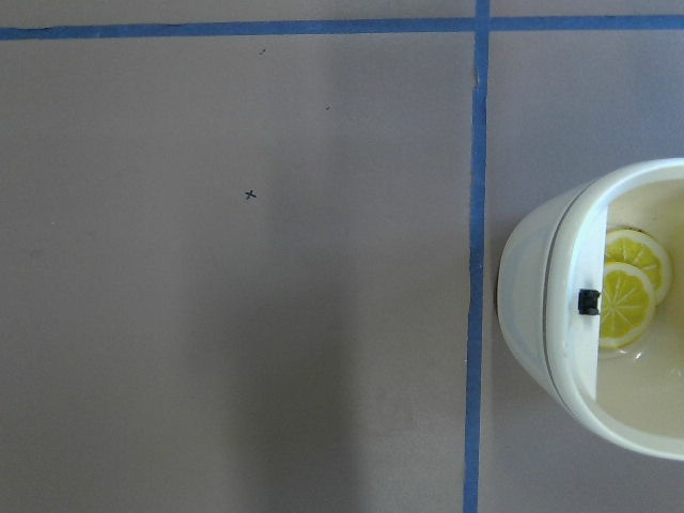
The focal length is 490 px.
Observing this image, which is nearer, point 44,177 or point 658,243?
point 658,243

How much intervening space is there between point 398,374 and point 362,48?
9.54 inches

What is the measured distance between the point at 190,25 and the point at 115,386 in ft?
0.927

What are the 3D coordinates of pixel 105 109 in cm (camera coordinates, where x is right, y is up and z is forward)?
(-18.4, 11.2, 38.1)

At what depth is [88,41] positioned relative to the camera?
38.2 centimetres

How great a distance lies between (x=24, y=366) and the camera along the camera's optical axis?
1.269 ft

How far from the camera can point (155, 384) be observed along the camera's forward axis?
378 mm

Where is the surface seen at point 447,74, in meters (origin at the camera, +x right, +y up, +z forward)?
(0.076, 0.132, 0.361)

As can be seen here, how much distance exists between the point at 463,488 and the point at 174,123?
347 mm

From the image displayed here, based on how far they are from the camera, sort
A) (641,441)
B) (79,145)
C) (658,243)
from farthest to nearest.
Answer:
1. (79,145)
2. (658,243)
3. (641,441)

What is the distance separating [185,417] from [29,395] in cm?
12.7

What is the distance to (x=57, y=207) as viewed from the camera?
1.260 ft

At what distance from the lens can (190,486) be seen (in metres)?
0.376

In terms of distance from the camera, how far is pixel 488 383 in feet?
1.177

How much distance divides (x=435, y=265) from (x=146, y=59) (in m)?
0.270

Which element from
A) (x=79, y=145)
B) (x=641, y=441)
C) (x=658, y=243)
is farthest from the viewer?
(x=79, y=145)

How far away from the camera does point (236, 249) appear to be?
373 mm

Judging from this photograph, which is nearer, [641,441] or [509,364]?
[641,441]

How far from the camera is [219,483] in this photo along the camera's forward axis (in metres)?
0.375

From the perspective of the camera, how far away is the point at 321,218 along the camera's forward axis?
0.368 m

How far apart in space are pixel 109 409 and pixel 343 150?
26.8 cm

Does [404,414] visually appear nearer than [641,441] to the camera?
No

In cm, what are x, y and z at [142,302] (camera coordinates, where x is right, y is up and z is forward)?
(-15.4, -3.7, 37.9)
